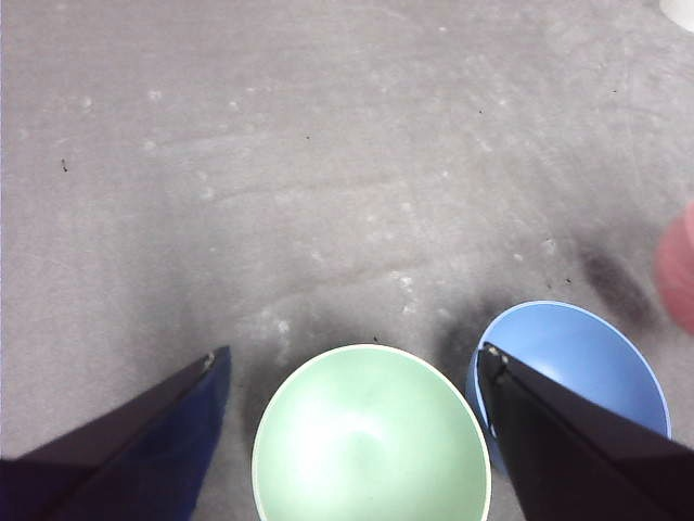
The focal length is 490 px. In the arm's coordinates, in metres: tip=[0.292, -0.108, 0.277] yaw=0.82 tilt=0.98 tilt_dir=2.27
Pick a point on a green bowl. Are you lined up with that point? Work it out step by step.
Green bowl: pixel (372, 439)
Going straight down, the gripper lands at: (295, 509)
Offset right in the image ≈ 0.058 m
Offset up in the image ≈ 0.055 m
Image right, in the arm's axes = (cos(yaw), sin(yaw)) = (cos(0.82), sin(0.82)) = (0.682, 0.731)
Image up, in the arm's axes = (-sin(yaw), cos(yaw)) = (-0.731, 0.682)
Move = offset right * image right + offset up * image up = 0.058 * (0.682, 0.731) + 0.055 * (-0.731, 0.682) = (-0.001, 0.080) m
Target = tip + move = (0.292, -0.108) + (-0.001, 0.080) = (0.291, -0.028) m
Distance to move = sqrt((-0.001)^2 + 0.080^2) = 0.080 m
Lined up (within 0.02 m)? 0.080 >= 0.02, so no
